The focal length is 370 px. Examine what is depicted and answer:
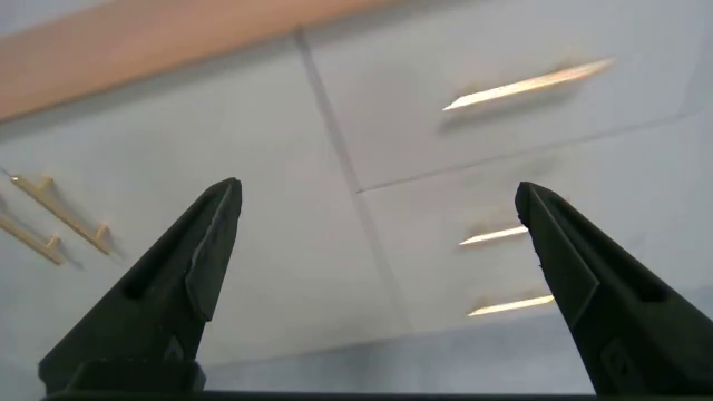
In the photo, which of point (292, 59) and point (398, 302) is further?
point (398, 302)

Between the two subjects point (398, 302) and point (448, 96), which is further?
point (398, 302)

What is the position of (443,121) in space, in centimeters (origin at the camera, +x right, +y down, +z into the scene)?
(9.5, -8.5, 39.9)

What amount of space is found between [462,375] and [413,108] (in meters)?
0.651

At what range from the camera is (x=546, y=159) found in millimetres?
442

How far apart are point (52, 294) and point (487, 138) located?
673 millimetres

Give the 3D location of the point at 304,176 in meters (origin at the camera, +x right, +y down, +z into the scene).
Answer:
(-0.061, -0.028, 0.436)

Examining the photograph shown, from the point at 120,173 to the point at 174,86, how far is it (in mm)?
140

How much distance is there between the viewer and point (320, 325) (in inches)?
26.03

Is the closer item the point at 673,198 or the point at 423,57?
the point at 423,57

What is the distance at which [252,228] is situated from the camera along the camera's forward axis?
0.491 m

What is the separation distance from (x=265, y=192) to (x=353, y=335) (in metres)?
0.371

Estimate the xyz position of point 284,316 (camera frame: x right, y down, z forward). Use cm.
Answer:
(-12.4, 20.3, 63.7)

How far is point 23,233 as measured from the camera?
47.3 cm

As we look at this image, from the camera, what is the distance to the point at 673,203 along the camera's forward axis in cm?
51.2

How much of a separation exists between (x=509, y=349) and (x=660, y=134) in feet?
1.835

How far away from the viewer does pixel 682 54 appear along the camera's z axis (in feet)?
1.208

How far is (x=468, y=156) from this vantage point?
1.416 ft

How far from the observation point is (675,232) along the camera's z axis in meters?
0.554

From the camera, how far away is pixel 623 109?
1.330 ft

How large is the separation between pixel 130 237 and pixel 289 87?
31.5 cm
